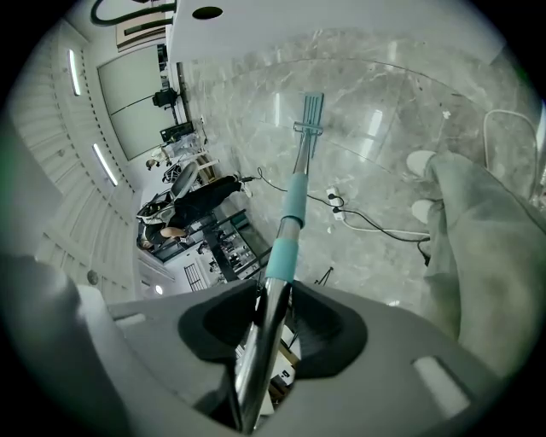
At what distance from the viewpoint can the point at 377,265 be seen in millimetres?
617

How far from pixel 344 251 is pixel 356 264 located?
0.121 meters

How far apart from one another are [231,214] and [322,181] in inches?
90.44

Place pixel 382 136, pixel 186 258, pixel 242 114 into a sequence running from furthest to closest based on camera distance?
pixel 186 258, pixel 242 114, pixel 382 136

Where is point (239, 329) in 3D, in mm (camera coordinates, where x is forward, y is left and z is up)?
(82, 27, -89)

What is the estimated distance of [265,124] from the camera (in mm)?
851

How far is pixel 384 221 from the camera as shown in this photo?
503 millimetres

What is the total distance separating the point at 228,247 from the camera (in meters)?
2.041

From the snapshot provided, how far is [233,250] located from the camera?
2.011 metres

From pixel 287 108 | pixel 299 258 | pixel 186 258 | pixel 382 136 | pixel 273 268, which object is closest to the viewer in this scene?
pixel 273 268

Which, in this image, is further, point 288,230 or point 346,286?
point 346,286

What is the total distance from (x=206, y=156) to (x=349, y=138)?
3.771 metres

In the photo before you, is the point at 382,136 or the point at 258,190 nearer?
the point at 382,136

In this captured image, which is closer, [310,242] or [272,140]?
[272,140]

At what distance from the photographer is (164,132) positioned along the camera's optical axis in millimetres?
2703

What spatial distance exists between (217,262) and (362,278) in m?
1.753

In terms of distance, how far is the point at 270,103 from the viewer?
2.297ft

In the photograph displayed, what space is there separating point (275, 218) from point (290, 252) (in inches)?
53.87

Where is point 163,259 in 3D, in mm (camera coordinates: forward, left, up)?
(6059, 6512, -2522)

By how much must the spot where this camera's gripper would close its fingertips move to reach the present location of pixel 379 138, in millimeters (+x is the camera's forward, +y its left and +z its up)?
(266, -421, 361)

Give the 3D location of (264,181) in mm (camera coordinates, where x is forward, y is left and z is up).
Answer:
(1290, 96, 369)

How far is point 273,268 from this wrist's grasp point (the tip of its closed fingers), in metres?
0.011

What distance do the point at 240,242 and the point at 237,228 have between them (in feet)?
1.690

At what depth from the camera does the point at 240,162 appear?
61.40 inches

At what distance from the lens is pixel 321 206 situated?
80.9 cm

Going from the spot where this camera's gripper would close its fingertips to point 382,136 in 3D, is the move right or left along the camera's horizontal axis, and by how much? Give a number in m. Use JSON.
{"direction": "right", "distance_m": 0.427}

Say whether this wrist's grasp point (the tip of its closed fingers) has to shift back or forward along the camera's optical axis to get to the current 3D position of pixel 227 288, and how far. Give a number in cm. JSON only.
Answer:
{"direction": "back", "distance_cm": 2.5}
